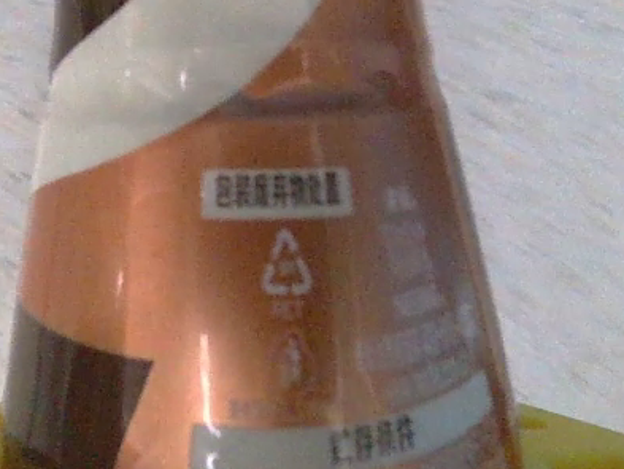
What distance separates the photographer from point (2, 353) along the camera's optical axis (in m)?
0.179

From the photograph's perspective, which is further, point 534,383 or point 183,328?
point 534,383

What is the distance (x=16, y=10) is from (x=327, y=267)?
14.6cm

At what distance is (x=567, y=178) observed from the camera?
23.5cm

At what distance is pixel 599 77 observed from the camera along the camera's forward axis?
9.04 inches

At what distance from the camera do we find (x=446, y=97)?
0.690ft

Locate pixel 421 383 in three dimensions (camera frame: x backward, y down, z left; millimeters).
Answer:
(-59, 14, -10)

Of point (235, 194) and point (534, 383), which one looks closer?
point (235, 194)

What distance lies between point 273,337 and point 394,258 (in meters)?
0.014

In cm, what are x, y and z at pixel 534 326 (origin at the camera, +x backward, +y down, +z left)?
(-24.7, 3.4, -8.4)

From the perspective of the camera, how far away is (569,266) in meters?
0.246

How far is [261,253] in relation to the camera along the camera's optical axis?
0.054 meters

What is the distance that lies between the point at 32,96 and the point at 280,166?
0.137 metres

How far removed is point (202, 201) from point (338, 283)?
1.4 cm

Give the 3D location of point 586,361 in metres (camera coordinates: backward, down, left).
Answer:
(-0.260, 0.050, -0.108)

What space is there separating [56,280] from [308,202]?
0.025 metres

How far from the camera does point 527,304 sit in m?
0.243

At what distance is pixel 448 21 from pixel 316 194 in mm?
168

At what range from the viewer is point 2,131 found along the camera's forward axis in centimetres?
16.4

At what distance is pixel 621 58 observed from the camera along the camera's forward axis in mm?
231
